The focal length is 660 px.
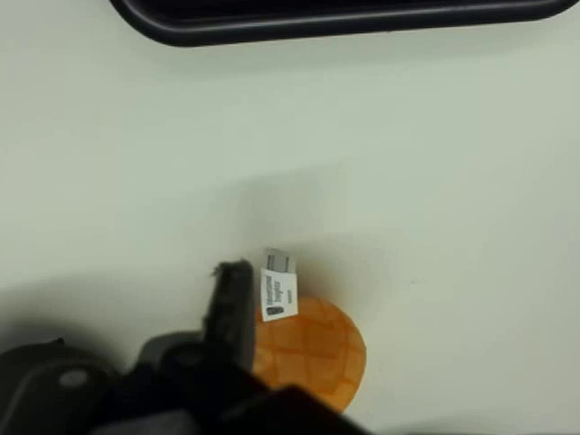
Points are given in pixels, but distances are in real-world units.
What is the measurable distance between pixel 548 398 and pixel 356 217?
236 millimetres

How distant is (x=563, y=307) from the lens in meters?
0.462

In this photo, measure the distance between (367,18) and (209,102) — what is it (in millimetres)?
97

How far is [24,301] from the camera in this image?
41.4 centimetres

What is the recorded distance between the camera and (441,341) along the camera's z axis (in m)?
0.466

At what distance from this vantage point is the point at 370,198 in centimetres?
39.9

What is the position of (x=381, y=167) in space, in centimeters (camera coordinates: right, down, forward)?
(5.4, -3.0, 38.9)

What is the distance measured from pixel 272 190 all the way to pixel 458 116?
11.5cm

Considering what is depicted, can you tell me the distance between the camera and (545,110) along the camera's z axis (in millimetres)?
379

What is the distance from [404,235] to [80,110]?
0.206 metres

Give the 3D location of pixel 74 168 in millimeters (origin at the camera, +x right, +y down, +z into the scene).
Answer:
(-121, -28, 370)

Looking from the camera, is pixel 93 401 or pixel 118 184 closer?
pixel 93 401

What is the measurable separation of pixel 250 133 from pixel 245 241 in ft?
0.238

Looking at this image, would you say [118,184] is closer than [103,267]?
Yes

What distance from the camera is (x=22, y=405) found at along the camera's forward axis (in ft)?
0.337

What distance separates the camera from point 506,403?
508mm

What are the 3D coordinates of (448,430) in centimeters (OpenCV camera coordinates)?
(12.4, 16.6, 51.6)

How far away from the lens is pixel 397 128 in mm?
377

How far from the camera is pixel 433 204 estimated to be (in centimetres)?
40.6

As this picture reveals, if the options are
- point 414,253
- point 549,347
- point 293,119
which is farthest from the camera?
point 549,347

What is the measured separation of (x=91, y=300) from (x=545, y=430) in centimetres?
36.9

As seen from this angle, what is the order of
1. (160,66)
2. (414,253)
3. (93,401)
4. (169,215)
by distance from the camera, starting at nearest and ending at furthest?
(93,401)
(160,66)
(169,215)
(414,253)

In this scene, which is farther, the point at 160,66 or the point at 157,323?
the point at 157,323
